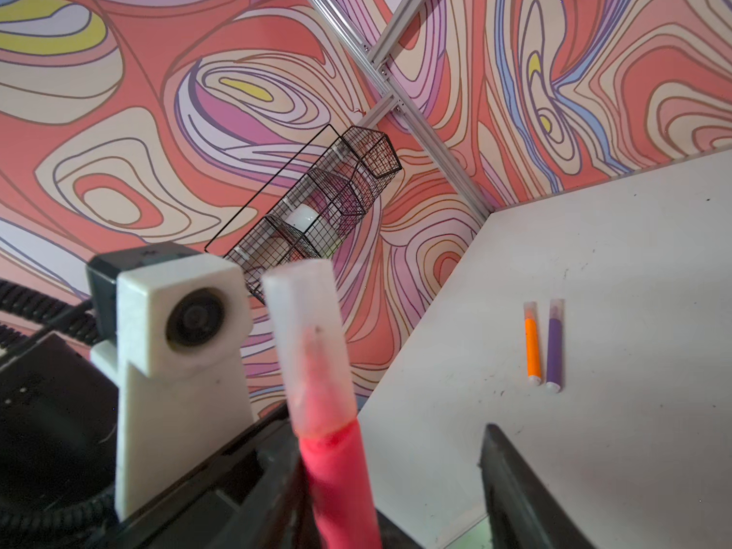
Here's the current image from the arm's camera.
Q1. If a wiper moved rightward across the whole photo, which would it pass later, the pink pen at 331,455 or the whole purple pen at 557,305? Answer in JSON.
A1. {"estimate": "the whole purple pen"}

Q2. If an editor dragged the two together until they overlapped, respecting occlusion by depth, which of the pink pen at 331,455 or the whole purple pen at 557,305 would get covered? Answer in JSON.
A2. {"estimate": "the whole purple pen"}

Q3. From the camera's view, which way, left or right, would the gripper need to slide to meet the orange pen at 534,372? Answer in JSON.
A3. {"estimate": "right"}

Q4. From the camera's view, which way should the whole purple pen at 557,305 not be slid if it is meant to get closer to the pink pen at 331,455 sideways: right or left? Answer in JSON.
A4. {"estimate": "right"}

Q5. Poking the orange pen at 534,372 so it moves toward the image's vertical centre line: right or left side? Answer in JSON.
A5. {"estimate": "right"}

